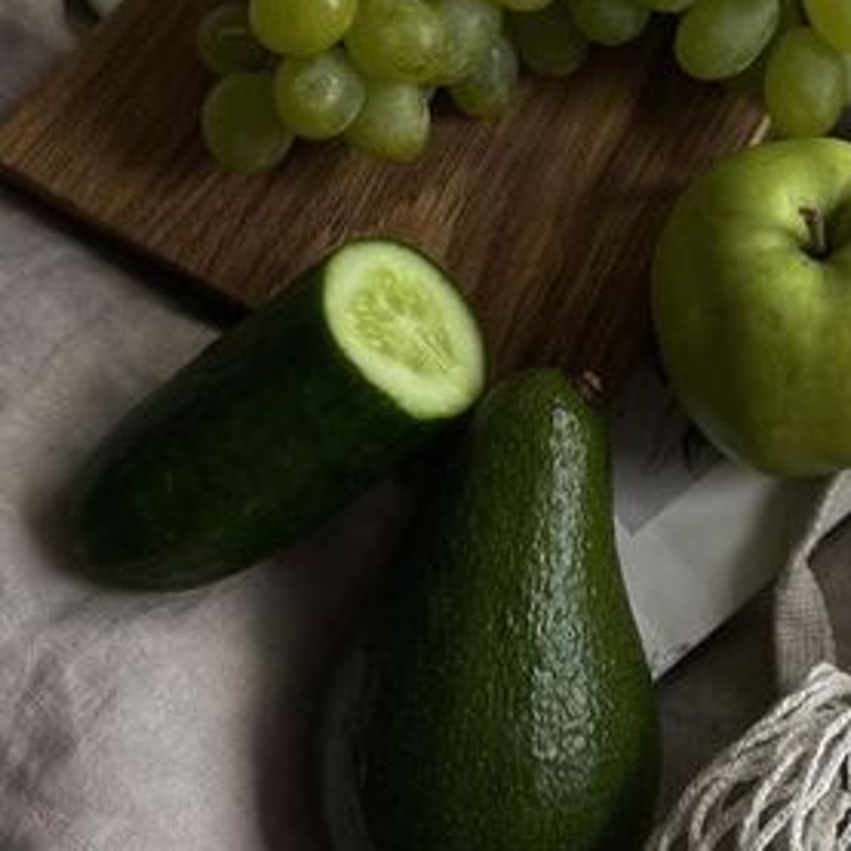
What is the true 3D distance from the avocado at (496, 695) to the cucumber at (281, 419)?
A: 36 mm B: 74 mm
B
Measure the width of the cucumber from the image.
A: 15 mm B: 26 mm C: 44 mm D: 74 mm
C
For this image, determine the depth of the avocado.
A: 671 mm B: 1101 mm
A
